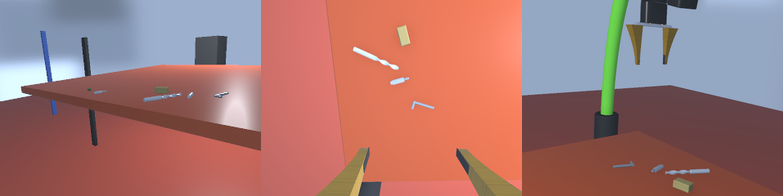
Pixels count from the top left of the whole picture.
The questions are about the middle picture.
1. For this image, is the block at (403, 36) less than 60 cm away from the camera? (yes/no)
yes
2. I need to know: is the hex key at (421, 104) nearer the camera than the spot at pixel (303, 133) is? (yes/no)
yes
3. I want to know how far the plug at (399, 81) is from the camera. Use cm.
36.2
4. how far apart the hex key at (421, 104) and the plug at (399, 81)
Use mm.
77
